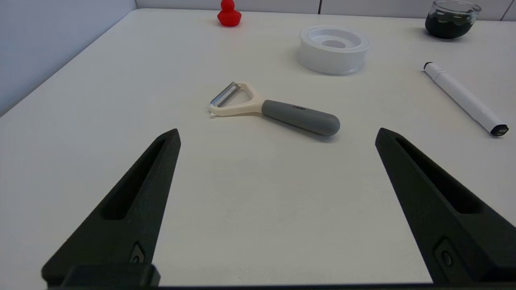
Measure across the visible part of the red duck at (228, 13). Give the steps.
True size ≈ 4.2 cm
Opposite edges: (218, 13), (240, 13)
Size in the image = 240 - 218 = 22 px
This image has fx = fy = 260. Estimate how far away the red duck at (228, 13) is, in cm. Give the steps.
Distance from the camera = focal length × true size / size in the image = 260 × 4.2 / 22 = 49.6 cm
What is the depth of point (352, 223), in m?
0.199
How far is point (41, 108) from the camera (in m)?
0.301
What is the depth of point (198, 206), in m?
0.207
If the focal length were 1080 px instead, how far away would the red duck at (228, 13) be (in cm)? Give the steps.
Distance from the camera = focal length × true size / size in the image = 1080 × 4.2 / 22 = 206.2 cm
